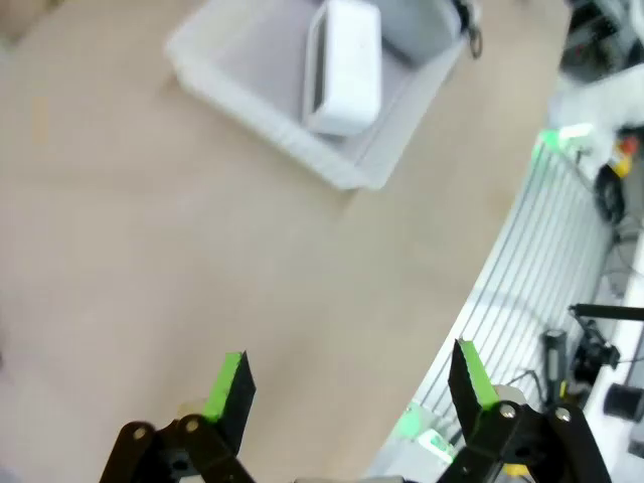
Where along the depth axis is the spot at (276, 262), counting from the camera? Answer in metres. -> I'd say 0.341 m.
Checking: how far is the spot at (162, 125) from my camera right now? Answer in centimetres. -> I'd estimate 30.2 cm.
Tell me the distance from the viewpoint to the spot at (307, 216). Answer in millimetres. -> Looks like 352 mm.
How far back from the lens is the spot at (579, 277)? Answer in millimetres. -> About 736 mm from the camera.
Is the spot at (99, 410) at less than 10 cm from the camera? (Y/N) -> N
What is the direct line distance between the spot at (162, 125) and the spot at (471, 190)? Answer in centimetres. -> Approximately 36.0 cm.
